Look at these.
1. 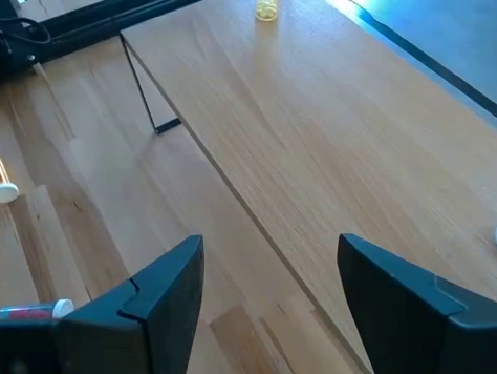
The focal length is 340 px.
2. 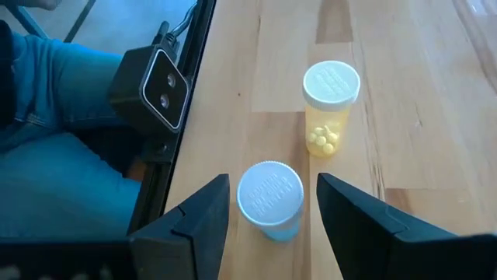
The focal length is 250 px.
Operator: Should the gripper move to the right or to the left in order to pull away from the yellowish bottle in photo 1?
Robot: right
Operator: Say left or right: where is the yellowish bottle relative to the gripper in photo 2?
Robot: right
